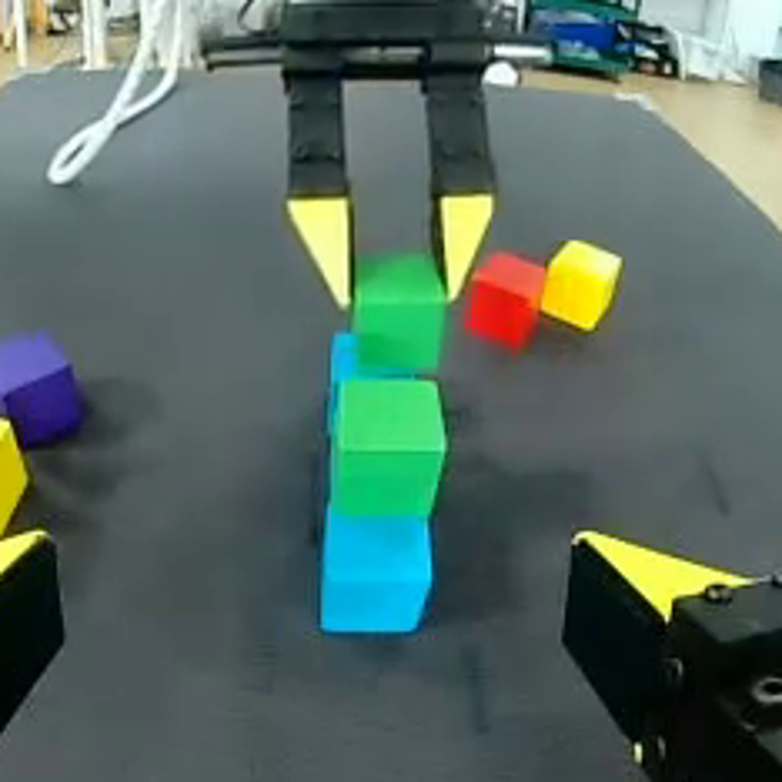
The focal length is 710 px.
How far back from the lens is the green cube at [389, 429]? Answer: 0.192 m
From the camera's point of view, which is nearer: the red cube at [506, 285] or the purple cube at [25, 369]? Answer: the purple cube
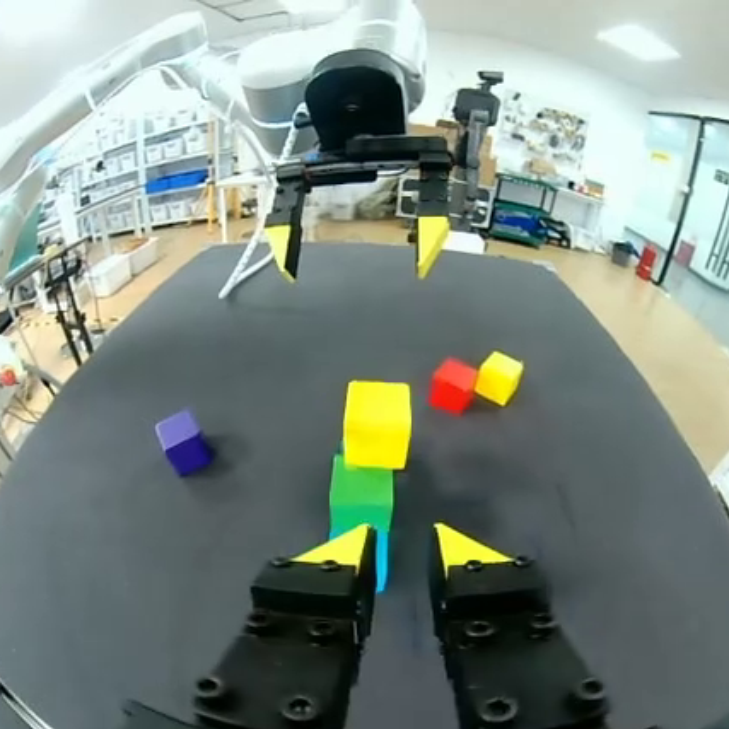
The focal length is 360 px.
How far back from the lens is the green cube at [361, 490]? Answer: 0.162 m
From the camera's point of view, which is nearer: the purple cube at [183, 443] or the yellow cube at [379, 405]? Answer: the yellow cube
